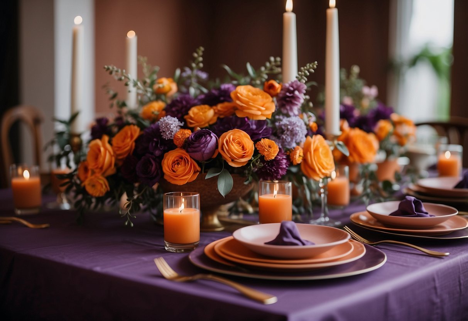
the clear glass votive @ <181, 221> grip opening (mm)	62
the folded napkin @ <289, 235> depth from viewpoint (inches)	44.1
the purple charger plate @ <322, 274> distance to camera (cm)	106.6
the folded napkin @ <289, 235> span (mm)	77
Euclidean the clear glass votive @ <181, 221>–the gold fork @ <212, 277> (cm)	21.3
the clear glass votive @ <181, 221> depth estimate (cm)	123.1
